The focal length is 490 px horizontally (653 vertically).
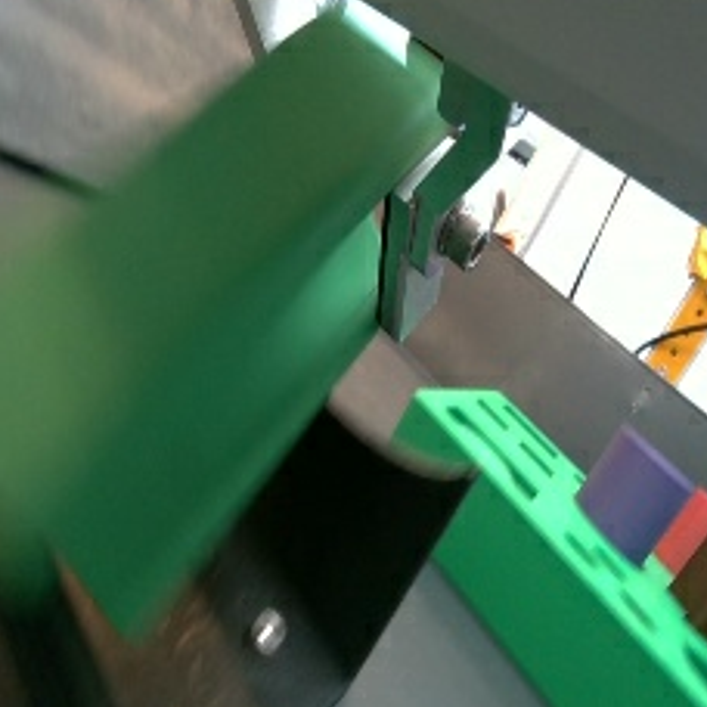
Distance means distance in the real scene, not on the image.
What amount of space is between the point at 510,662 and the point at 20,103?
0.364 metres

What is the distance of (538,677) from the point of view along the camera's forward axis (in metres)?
0.241

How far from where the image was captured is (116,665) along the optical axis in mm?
114

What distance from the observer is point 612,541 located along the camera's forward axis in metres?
0.312

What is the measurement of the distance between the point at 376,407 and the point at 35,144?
0.887 ft

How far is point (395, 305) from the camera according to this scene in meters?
0.131

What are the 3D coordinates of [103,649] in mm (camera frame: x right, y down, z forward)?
(-61, 54, 114)

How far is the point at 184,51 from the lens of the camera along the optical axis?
41.5 cm

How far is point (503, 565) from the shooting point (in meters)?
0.251

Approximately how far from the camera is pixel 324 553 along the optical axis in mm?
164

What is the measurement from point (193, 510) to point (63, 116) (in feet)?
0.947

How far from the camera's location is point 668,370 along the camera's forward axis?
0.556 meters

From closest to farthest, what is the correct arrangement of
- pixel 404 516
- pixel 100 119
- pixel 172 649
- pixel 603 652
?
pixel 172 649
pixel 404 516
pixel 603 652
pixel 100 119

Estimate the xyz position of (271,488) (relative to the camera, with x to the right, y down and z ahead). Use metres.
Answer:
(-0.030, 0.037, 0.175)

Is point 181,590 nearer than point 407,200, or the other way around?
point 407,200

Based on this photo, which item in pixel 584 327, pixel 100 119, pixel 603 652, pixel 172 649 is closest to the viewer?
pixel 172 649

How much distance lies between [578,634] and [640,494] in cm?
10.7

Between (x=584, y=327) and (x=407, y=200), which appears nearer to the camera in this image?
(x=407, y=200)

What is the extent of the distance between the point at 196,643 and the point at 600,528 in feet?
0.899

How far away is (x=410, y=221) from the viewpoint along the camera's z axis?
11.4 centimetres

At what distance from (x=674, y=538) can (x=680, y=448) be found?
0.477 feet

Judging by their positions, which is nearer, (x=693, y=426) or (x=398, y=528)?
(x=398, y=528)

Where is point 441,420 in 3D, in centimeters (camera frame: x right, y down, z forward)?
(4.9, 2.8, 27.1)
